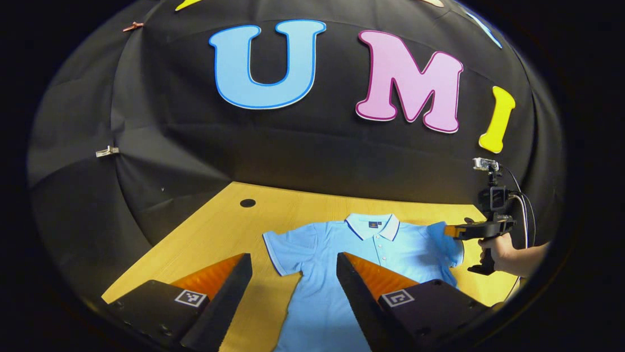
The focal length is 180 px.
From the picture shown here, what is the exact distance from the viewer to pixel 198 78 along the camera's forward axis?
0.385m

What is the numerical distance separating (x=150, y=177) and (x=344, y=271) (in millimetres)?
709

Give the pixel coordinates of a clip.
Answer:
(106, 151)

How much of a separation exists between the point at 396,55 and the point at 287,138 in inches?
16.14

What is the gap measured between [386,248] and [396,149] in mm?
307

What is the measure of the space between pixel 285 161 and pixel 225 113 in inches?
9.71

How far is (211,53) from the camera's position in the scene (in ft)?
1.138

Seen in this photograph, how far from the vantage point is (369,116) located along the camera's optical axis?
0.431 metres

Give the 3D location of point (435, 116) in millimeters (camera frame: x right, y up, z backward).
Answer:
(355, 190, -404)

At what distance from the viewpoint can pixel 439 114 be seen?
0.399 m

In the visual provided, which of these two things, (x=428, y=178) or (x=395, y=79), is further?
(x=428, y=178)

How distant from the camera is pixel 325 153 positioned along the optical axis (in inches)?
20.45

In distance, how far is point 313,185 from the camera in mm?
607

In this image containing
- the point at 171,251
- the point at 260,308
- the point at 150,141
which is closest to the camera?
the point at 260,308

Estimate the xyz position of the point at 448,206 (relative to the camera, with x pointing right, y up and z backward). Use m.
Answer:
(0.545, -0.136, -0.564)

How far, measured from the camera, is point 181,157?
53.1 cm

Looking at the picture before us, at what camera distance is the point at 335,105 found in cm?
42.9

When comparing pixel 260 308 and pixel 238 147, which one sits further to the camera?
pixel 238 147
